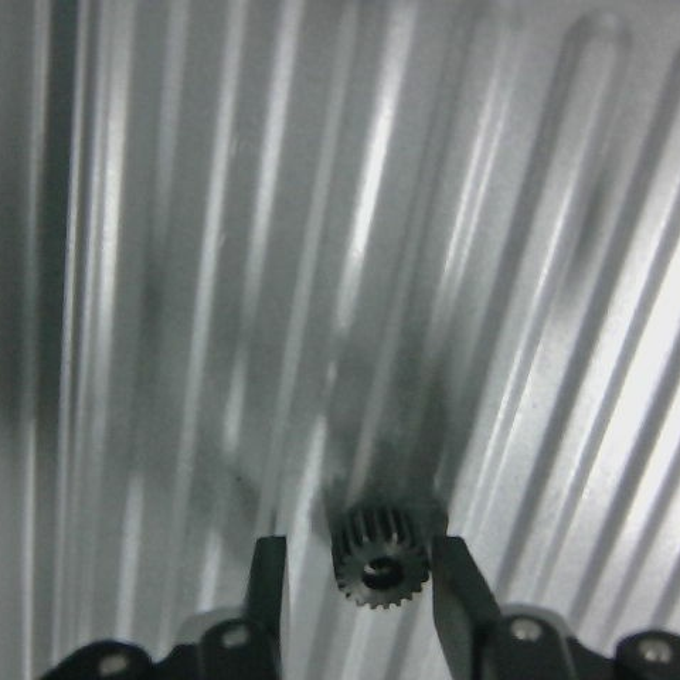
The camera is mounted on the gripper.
[request] To grasp the small black bearing gear, what opening width is needed?
[reply] 2.1 centimetres
